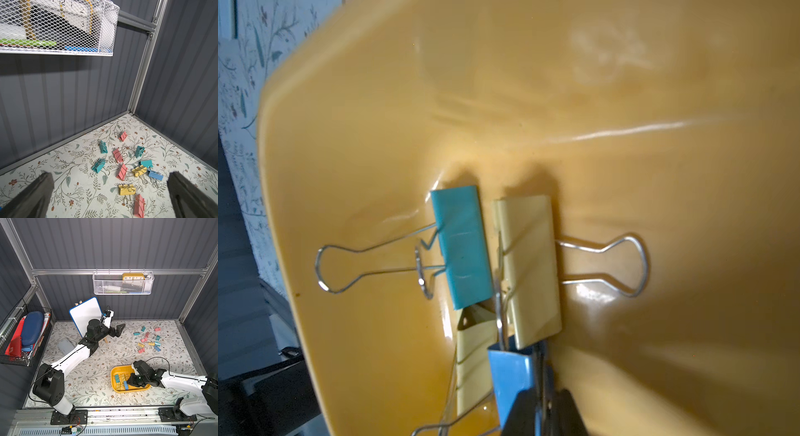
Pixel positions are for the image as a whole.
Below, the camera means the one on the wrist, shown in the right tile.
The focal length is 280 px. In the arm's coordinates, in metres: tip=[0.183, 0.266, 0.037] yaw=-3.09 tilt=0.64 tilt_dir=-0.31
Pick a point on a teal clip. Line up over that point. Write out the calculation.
Teal clip: at (462, 246)
Spot straight below the gripper: (582, 365)
Offset right in the picture ≈ -0.052 m
Offset up in the picture ≈ 0.042 m
Picture right, in the arm's axes = (cos(yaw), sin(yaw)) = (cos(-3.09), sin(-3.09)) = (-0.999, -0.052)
Picture up, in the arm's axes = (-sin(yaw), cos(yaw)) = (0.052, -0.999)
Move = offset right × picture right + offset up × picture up = -0.052 × (-0.999, -0.052) + 0.042 × (0.052, -0.999) = (0.054, -0.039) m
New position = tip + move = (0.183, 0.266) + (0.054, -0.039) = (0.237, 0.227) m
Length of the move = √(0.054² + (-0.039)²) = 0.067 m
Lined up before the move (within 0.02 m)? 0.067 ≥ 0.02, so no
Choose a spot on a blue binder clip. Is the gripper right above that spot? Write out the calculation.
Blue binder clip: at (511, 372)
Spot straight below the gripper: (582, 365)
Offset right in the picture ≈ -0.017 m
Offset up in the picture ≈ 0.004 m
Picture right, in the arm's axes = (cos(yaw), sin(yaw)) = (cos(-3.09), sin(-3.09)) = (-0.999, -0.052)
Picture up, in the arm's axes = (-sin(yaw), cos(yaw)) = (0.052, -0.999)
Move = offset right × picture right + offset up × picture up = -0.017 × (-0.999, -0.052) + 0.004 × (0.052, -0.999) = (0.017, -0.003) m
New position = tip + move = (0.183, 0.266) + (0.017, -0.003) = (0.200, 0.263) m
Length of the move = √(0.017² + (-0.003)²) = 0.017 m
Lined up (within 0.02 m)? 0.017 < 0.02, so yes
